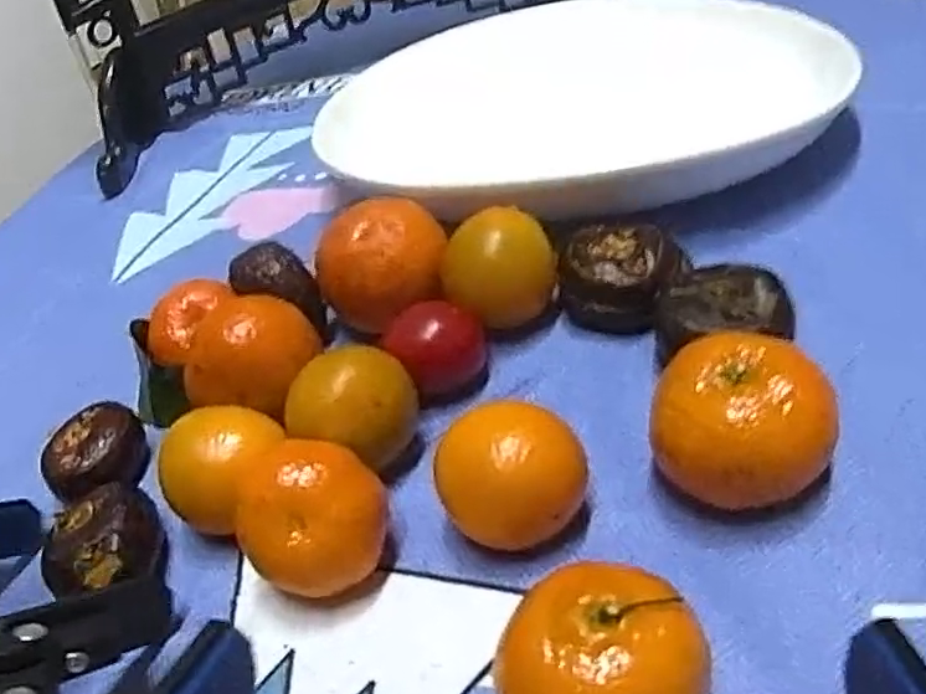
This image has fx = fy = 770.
Prompt: Would a left-to-right scan of this photo reach the big mandarin at (509, 471) before the big orange at (309, 499)?
Response: no

Prompt: In standard pixel coordinates, does the big orange at (309, 499) have a larger x-coordinate than the big mandarin at (509, 471)?
Response: no

